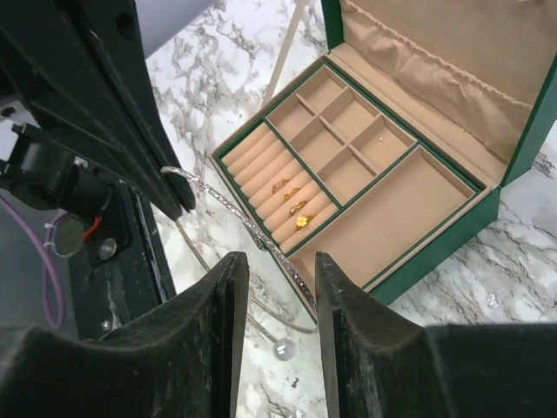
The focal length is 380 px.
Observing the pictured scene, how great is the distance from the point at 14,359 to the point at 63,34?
13.6 centimetres

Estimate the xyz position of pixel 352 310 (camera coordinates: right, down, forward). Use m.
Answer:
(0.017, 0.023, 0.085)

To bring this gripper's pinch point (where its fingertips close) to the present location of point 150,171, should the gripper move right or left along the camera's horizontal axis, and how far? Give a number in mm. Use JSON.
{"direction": "left", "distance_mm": 55}

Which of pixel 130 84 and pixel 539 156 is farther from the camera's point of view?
pixel 539 156

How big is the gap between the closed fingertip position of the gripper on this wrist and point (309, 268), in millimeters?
180

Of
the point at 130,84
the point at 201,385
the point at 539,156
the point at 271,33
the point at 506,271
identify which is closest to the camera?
the point at 201,385

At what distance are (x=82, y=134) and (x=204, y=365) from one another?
152mm

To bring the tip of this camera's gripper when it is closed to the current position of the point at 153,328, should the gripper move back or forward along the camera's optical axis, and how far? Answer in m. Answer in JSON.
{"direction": "back", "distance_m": 0.074}

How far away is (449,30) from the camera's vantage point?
0.252 metres

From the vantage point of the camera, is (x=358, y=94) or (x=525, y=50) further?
(x=358, y=94)

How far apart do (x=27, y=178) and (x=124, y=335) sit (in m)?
0.453

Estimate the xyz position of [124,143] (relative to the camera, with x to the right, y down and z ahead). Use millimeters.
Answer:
(-63, -27, 156)

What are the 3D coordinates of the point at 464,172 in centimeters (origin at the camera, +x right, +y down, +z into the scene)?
(14.4, -2.8, 28.6)

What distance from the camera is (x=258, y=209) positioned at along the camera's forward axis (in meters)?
0.363

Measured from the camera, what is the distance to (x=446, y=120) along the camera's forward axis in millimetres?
307

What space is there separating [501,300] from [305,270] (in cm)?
15.8

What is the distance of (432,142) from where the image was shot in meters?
0.301

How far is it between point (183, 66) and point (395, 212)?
44.8cm

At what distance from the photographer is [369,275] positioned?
0.300 metres

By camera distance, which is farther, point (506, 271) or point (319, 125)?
point (319, 125)

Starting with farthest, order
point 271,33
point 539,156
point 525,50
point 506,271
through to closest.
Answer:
1. point 271,33
2. point 539,156
3. point 506,271
4. point 525,50

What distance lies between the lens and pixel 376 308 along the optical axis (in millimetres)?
86

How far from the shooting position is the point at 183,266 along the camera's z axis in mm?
452

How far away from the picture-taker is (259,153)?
39.0 cm

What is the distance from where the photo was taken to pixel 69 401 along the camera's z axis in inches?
1.49

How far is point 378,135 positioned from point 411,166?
0.048 metres

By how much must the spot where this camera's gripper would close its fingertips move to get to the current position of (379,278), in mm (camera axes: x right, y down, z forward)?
(75, 32, 132)
